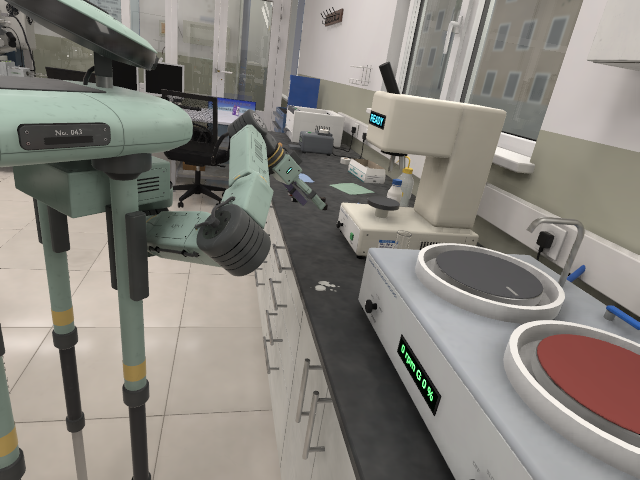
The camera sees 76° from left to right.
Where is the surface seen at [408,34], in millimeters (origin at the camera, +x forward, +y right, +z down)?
(2330, 500, -1161)

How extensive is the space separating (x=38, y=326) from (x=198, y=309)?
0.768m

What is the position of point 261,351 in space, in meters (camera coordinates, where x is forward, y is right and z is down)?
(2.100, -0.298, 0.568)

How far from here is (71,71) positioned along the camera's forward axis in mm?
3575

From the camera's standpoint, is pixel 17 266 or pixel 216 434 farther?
pixel 17 266

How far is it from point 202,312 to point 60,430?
91.7 centimetres

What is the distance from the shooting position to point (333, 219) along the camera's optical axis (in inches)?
59.16

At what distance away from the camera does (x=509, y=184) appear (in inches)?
53.37

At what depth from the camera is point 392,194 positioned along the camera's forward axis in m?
1.609

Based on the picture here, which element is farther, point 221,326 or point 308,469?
point 221,326

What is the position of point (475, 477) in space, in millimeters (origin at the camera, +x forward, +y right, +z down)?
(504, 190, 290)

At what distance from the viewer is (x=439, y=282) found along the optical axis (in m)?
0.729

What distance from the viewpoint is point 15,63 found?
4.304 metres

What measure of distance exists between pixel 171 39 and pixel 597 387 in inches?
216.05

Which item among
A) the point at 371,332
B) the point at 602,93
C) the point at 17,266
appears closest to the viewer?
the point at 371,332

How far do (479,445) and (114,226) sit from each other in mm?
661

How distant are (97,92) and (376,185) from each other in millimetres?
1541

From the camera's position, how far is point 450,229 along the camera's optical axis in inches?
49.67

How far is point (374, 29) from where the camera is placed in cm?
268.0

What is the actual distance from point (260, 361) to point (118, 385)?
0.628m

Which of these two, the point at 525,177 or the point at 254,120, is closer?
the point at 254,120

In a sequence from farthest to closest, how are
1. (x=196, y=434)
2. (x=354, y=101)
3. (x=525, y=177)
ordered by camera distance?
(x=354, y=101) > (x=196, y=434) > (x=525, y=177)

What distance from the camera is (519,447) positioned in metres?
0.442
